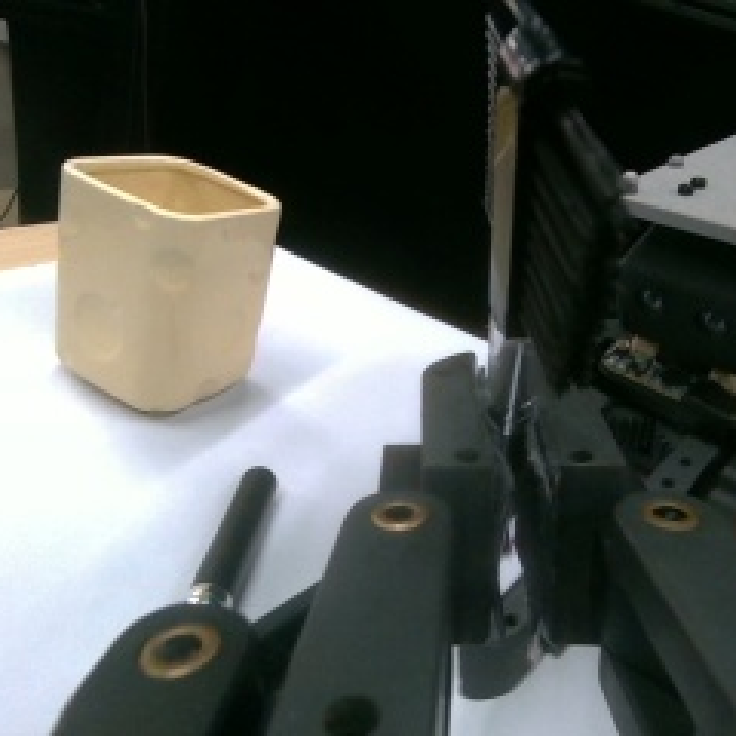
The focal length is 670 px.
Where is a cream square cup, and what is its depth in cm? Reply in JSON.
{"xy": [167, 228], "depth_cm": 28.4}
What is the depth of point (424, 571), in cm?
6.3
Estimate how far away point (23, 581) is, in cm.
23.4
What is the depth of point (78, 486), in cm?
28.0
